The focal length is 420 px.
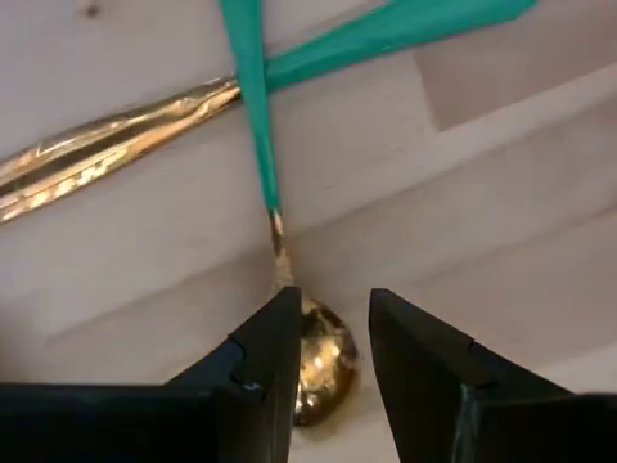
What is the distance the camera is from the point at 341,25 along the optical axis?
13.9 centimetres

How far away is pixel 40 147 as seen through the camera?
141mm

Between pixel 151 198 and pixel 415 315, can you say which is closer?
pixel 415 315

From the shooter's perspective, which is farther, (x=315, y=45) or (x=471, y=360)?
(x=315, y=45)

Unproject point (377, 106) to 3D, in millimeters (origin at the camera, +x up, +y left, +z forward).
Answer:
(43, -23, 144)

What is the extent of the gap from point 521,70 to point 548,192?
1.69 inches

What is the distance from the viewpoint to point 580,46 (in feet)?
0.472

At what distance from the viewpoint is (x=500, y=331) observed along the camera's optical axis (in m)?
0.158

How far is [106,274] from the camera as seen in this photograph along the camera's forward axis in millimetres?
149

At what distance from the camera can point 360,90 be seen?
14.3cm

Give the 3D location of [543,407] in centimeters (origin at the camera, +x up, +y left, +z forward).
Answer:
(-1.8, -2.3, 4.3)

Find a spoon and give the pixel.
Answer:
[306, 347]

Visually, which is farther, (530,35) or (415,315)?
(530,35)

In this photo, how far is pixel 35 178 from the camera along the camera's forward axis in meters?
0.142

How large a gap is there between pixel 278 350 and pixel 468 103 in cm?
11.5

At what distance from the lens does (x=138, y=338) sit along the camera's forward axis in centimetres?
15.3

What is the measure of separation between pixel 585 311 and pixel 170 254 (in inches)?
6.06

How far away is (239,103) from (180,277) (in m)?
0.066
